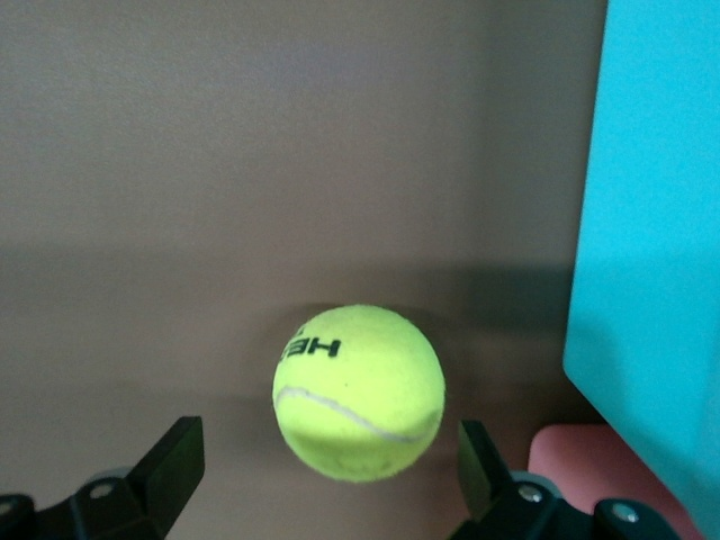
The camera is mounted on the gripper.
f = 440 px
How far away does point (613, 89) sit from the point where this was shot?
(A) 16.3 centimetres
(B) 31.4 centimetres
(A)
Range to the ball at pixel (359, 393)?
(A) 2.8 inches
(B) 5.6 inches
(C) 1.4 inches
(B)
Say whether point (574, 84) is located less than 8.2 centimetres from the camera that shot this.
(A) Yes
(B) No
(B)
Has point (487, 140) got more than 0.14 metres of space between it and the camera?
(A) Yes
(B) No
(A)
